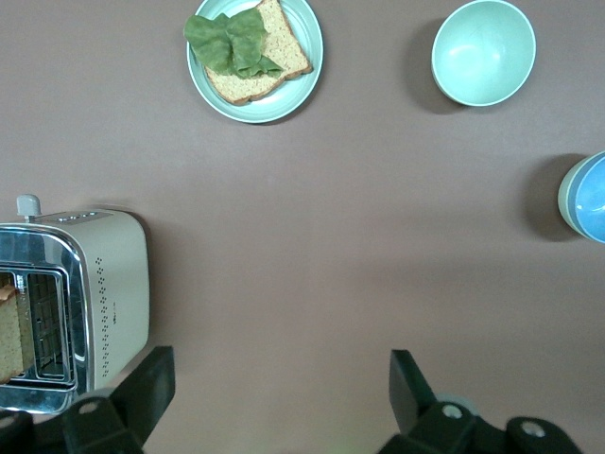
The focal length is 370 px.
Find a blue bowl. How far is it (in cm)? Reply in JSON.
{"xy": [591, 192], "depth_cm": 53.7}
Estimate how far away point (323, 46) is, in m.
0.538
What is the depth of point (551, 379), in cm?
60.8
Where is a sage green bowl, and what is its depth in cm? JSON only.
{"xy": [564, 198], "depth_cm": 52.1}
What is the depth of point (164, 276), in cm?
61.4
